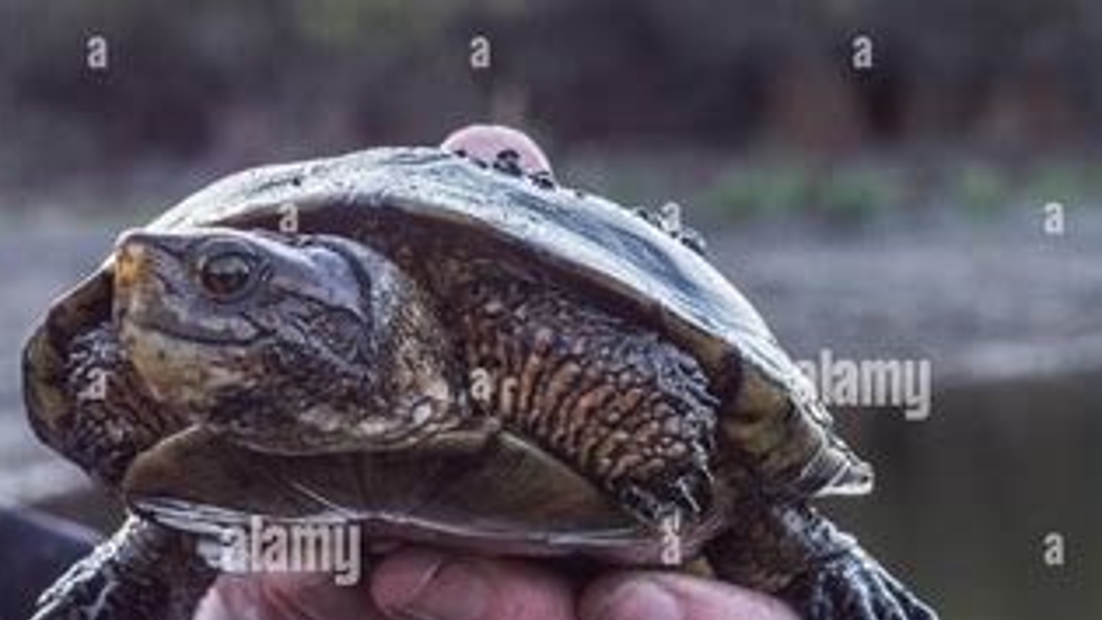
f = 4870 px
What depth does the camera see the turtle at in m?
0.803 m
